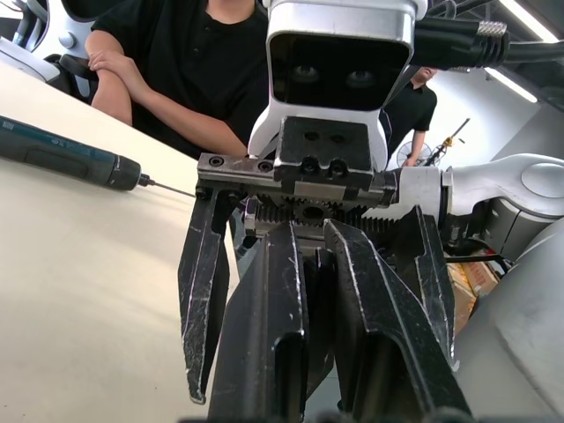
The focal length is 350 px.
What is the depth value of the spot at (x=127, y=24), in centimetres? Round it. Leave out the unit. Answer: 85
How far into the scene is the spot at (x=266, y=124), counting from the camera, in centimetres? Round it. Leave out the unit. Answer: 13
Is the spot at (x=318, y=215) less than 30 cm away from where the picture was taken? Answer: yes
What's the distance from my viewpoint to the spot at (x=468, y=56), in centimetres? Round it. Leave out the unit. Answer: 11
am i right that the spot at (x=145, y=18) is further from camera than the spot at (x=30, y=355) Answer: yes
